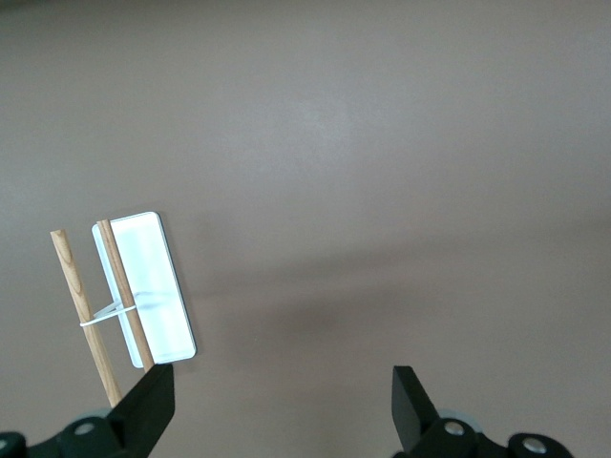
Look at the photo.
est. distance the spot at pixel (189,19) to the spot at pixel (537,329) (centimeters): 69.6
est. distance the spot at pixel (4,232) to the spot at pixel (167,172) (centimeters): 28.4
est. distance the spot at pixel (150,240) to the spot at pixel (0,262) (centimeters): 25.2
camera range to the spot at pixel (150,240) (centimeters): 56.8
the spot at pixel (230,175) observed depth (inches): 21.8
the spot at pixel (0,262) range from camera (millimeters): 587
